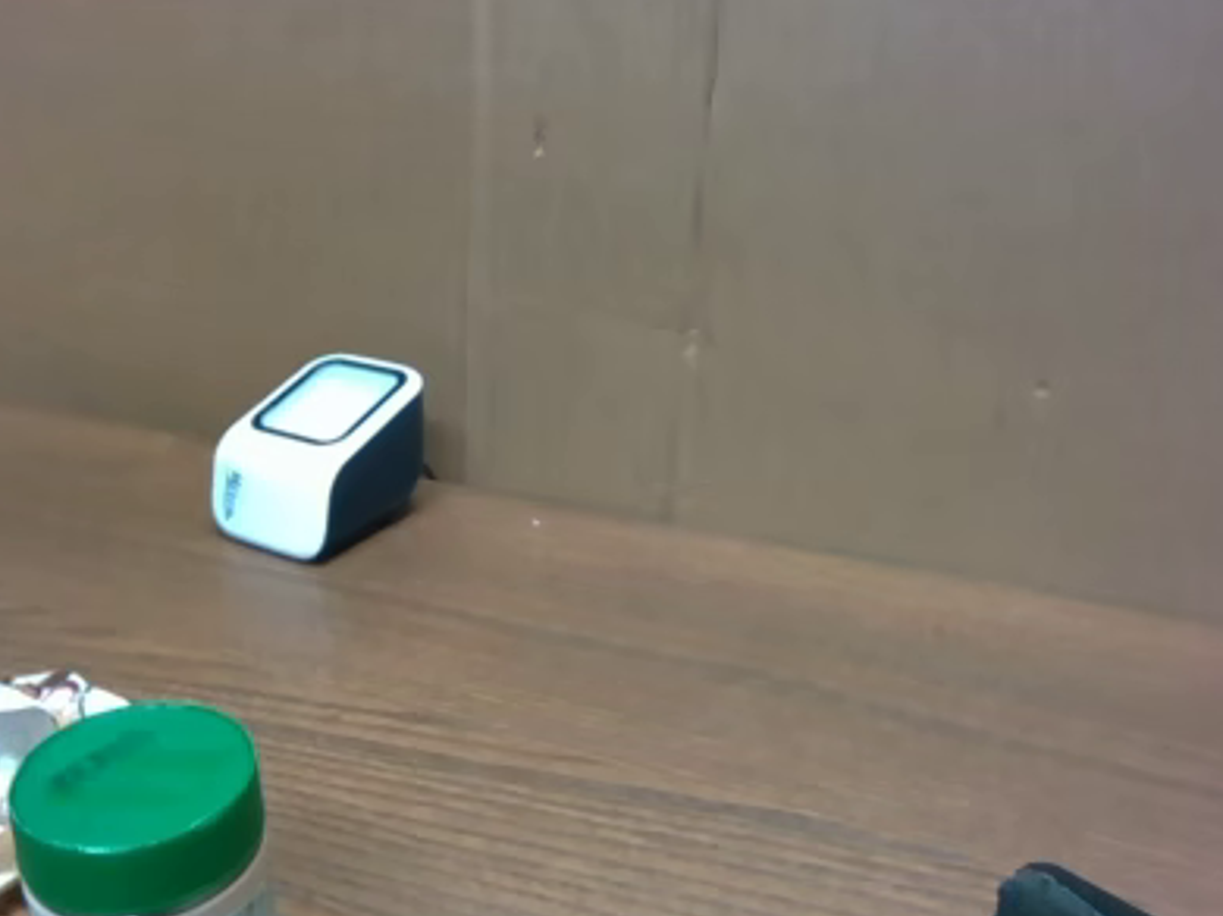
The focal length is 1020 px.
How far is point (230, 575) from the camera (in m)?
0.569
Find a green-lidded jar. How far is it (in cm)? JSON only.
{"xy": [136, 807], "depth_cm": 26.5}
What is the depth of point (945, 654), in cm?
50.9
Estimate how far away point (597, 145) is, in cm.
58.7
